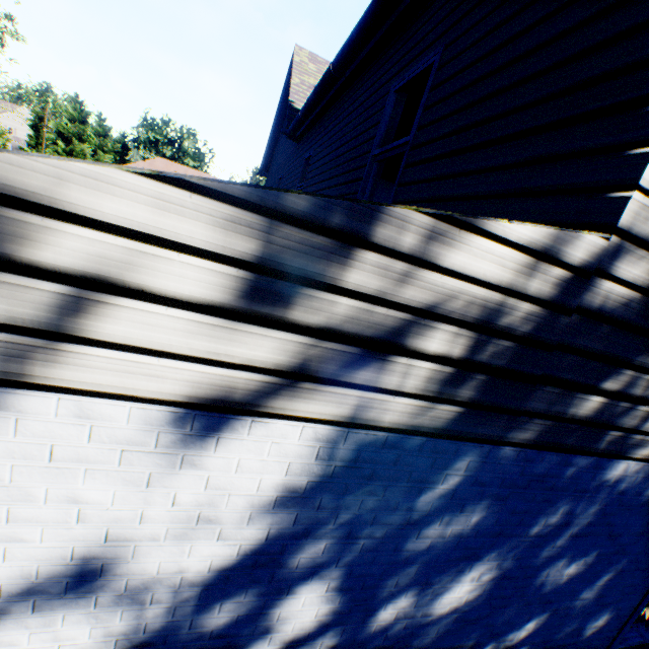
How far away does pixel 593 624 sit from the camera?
2.39m

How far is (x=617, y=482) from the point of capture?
1.87 m

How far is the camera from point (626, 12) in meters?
1.42

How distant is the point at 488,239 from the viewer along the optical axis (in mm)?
1146

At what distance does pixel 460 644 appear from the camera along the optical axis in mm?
1979

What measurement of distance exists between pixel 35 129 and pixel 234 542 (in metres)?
86.1

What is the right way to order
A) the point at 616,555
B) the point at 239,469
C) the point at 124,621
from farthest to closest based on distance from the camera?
the point at 616,555
the point at 124,621
the point at 239,469

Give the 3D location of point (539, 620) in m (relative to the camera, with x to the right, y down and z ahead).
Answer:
(1.43, 1.96, 2.15)

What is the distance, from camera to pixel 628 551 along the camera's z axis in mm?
2172

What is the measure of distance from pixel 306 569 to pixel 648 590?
9.44 ft

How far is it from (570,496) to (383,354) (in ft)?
5.04

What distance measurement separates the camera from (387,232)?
104 cm

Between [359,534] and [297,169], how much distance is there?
30.3 feet

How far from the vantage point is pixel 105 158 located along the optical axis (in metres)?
40.8

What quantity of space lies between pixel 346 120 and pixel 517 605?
618 centimetres

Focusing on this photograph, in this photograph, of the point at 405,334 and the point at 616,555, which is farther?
the point at 616,555

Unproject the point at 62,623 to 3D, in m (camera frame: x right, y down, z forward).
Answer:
(-0.96, 1.09, 1.18)

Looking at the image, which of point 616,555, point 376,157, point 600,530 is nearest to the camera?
point 600,530

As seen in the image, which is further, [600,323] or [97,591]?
[600,323]

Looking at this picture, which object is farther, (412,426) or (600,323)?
(600,323)

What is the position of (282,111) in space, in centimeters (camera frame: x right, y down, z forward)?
(-204, -1037, 1576)

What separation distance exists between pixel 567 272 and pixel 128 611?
2.16 m

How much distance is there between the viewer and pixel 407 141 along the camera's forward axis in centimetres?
313
